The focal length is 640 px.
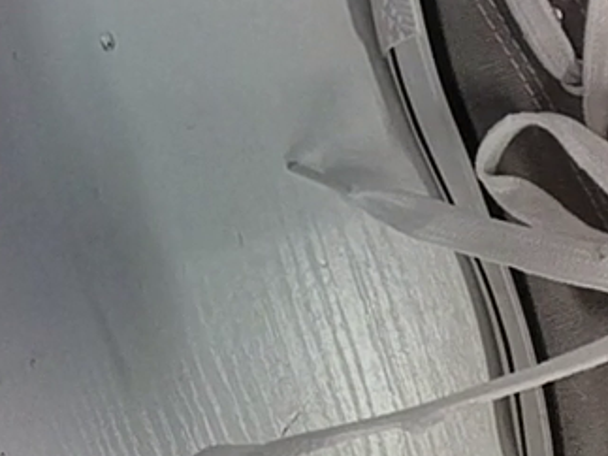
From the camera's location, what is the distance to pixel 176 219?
6.59 inches

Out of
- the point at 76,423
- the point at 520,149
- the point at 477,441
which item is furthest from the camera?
the point at 477,441

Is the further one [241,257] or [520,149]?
[241,257]

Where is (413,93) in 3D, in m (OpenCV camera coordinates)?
(0.029, -0.034, 0.161)

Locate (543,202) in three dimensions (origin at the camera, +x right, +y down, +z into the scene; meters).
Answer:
(0.055, -0.005, 0.142)

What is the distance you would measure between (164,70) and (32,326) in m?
0.079

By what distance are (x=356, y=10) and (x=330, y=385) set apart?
105mm

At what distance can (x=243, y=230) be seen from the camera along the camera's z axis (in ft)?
0.561

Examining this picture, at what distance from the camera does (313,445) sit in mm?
182

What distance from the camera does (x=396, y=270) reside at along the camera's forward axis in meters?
0.181

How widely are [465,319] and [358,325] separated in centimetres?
3.3

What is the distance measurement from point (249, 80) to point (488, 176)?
0.067 metres

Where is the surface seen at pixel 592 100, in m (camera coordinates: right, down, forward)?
(0.067, -0.027, 0.136)

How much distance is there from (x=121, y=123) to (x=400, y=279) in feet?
0.290

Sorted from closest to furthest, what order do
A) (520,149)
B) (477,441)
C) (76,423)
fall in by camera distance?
(520,149) < (76,423) < (477,441)

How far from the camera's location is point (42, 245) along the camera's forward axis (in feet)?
0.529

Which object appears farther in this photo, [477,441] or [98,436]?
[477,441]

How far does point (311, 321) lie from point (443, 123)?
6.4cm

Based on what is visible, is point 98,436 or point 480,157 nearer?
point 480,157

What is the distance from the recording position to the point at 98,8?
15.7 centimetres

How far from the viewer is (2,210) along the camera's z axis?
0.519ft

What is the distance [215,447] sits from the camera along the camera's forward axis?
0.177 m

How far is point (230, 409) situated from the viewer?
176mm
